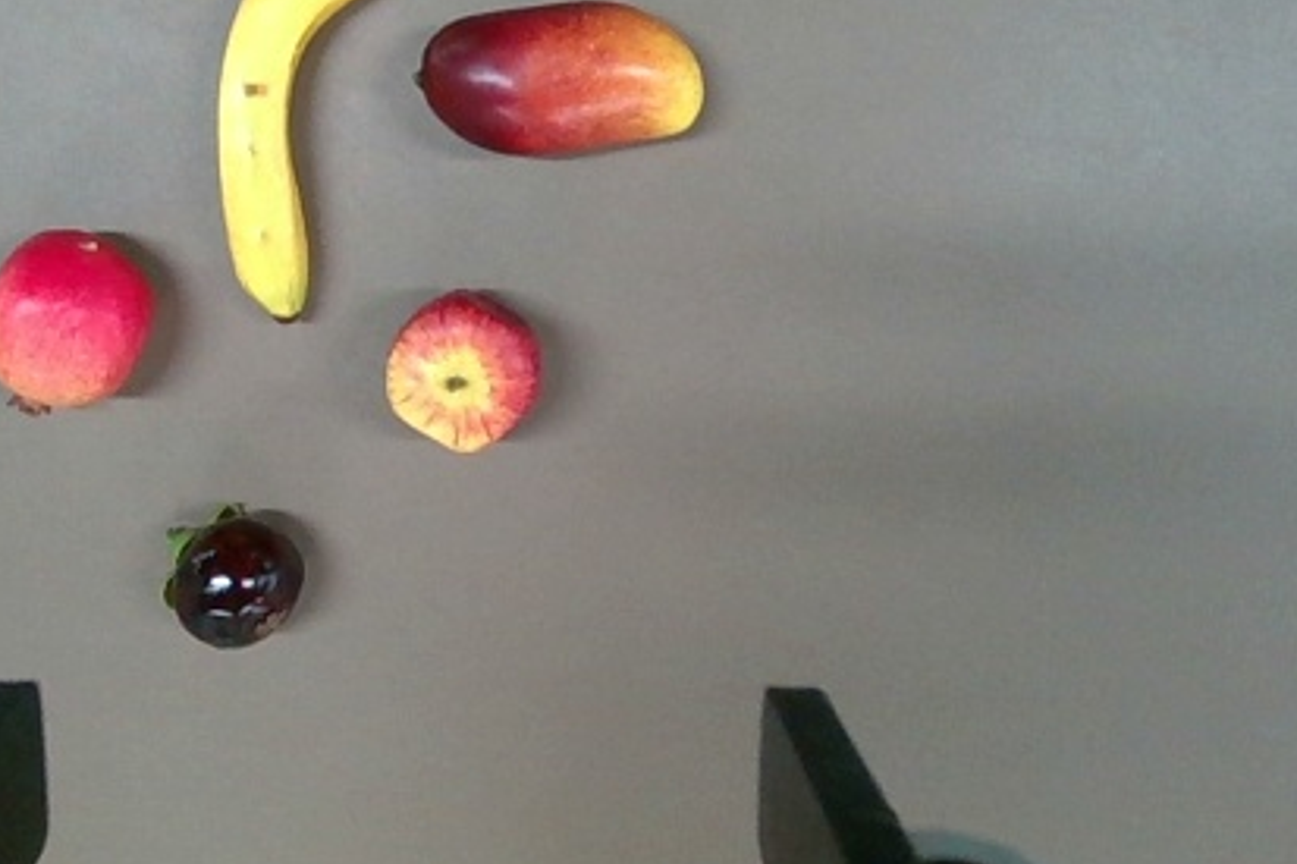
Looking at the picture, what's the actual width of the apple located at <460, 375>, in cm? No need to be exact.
7 cm
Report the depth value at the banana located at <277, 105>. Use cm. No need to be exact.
54 cm
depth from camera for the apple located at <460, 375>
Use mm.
522 mm
